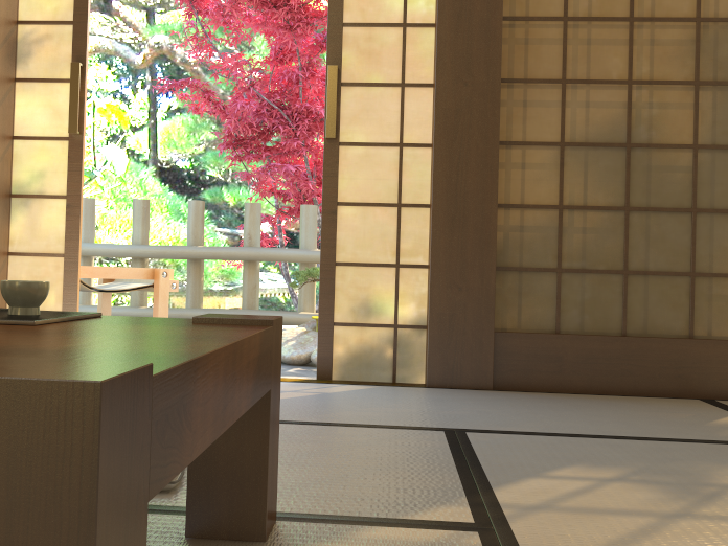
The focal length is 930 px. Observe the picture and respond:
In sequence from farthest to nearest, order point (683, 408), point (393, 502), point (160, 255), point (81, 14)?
point (160, 255) → point (81, 14) → point (683, 408) → point (393, 502)

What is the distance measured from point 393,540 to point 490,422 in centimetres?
134

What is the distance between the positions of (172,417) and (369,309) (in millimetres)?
3066

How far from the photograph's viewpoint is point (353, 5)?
12.7ft

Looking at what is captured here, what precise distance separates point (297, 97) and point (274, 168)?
0.93 meters

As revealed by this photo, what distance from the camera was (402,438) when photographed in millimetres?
2452

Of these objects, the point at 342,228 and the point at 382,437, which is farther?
the point at 342,228

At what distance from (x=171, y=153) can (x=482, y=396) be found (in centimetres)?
714

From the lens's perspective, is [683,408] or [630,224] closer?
[683,408]

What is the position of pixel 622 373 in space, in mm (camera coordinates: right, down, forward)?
(997, 389, 3661)

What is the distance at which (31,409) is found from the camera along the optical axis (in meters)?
0.59

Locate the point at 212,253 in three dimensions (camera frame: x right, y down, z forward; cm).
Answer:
(-104, -13, 635)

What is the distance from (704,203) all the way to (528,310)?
795 mm

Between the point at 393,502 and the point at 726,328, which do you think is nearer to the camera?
the point at 393,502

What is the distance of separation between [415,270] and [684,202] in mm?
1081

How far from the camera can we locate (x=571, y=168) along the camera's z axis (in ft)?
12.2

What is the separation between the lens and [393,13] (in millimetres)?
3853

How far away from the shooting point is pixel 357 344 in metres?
3.85

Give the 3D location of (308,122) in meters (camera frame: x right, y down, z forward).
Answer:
(-0.41, -1.09, 6.71)

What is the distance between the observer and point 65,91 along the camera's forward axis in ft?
12.8

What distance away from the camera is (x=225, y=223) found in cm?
995

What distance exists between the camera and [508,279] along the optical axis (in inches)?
147

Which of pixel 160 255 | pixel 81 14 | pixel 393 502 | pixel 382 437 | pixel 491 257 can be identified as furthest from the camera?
pixel 160 255
